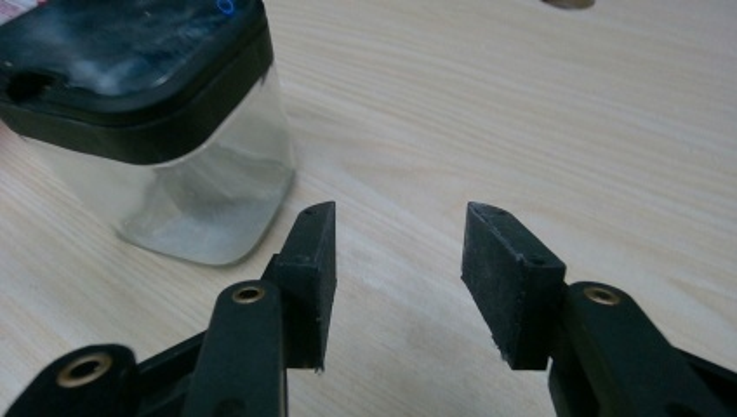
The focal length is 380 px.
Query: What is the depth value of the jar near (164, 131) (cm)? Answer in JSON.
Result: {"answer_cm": 10.6}
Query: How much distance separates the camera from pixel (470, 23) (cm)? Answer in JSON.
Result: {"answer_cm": 29.9}
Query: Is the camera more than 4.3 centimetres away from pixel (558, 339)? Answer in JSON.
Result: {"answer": true}
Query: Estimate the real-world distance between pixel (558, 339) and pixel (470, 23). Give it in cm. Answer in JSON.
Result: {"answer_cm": 28.9}
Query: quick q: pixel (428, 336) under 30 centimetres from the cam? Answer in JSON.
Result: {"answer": true}
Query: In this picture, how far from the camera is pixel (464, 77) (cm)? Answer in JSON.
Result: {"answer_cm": 25.3}
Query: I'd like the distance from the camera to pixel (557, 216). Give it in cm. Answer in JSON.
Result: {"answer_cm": 18.2}
